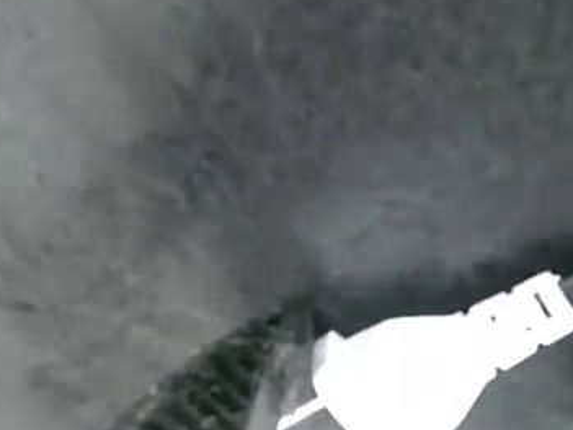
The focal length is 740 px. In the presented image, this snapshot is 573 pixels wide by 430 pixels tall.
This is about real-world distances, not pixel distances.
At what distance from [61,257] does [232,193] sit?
30mm

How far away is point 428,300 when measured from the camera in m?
0.114

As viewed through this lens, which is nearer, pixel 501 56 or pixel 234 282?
pixel 501 56

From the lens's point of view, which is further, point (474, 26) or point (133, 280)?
point (133, 280)

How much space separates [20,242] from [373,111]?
0.189 feet

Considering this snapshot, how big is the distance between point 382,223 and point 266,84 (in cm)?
2.7

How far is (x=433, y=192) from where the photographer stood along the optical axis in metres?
0.106

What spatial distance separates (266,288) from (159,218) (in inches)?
0.78

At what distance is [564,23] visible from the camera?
93 mm

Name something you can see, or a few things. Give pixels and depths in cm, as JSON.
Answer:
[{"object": "white plug", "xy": [408, 383], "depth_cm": 11.3}, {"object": "black table", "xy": [92, 43], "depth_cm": 10.1}]

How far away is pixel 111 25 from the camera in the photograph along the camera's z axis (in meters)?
0.100

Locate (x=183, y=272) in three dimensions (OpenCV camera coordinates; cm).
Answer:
(-1.6, 0.9, 11.7)

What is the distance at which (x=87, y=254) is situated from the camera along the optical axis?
118 millimetres

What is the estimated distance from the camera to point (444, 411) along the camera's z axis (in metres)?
0.113

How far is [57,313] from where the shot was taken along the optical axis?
0.124m

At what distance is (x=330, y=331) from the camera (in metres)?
0.118

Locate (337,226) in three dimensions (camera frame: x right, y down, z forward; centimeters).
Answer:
(0.8, 0.2, 11.1)
